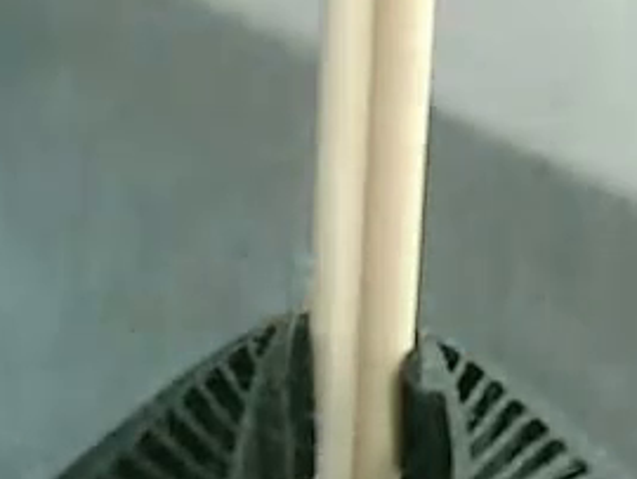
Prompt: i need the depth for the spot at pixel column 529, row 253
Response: 497 millimetres

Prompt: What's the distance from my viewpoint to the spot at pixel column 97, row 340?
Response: 439 millimetres

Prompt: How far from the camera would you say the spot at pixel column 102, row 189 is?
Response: 515 millimetres

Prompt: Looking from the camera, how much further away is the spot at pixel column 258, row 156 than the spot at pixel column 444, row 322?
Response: 85 millimetres

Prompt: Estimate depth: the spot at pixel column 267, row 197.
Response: 518 millimetres

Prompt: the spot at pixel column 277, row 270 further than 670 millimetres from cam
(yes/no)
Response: No

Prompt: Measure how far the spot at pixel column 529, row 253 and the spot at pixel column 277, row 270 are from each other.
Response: 119 millimetres

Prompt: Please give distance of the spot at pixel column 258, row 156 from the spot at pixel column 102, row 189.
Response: 78 millimetres

